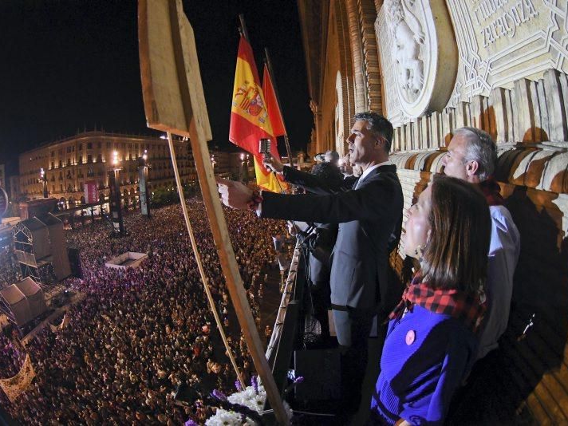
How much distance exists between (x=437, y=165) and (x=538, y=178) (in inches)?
63.3

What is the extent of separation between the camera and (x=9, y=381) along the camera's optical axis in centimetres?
610

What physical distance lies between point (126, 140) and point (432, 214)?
56.6 meters

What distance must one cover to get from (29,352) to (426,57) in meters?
10.8

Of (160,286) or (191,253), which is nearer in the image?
(160,286)

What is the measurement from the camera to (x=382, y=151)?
2.09 meters

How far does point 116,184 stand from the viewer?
19894mm

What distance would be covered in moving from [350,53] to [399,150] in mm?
6682

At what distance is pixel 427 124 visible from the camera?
429cm

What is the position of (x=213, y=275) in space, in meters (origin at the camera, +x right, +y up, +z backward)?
(-2.19, -1.93, -9.02)

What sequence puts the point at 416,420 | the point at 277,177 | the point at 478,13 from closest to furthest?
the point at 416,420 → the point at 478,13 → the point at 277,177

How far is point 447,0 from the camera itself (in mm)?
3589

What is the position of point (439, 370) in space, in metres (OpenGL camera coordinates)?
(0.64, -0.65, -1.23)

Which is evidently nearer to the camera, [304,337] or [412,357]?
[412,357]

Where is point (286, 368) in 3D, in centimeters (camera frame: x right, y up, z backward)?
(1, -90, -171)

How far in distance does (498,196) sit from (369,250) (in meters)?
0.83

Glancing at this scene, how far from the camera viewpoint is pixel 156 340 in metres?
6.20

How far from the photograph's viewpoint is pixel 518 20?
7.81 feet

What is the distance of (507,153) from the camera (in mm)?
2134

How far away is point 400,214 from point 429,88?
267 centimetres

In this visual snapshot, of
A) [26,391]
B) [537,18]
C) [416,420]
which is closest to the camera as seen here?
[416,420]

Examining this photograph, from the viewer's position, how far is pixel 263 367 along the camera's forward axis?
3.85ft

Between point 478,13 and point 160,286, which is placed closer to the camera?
point 478,13
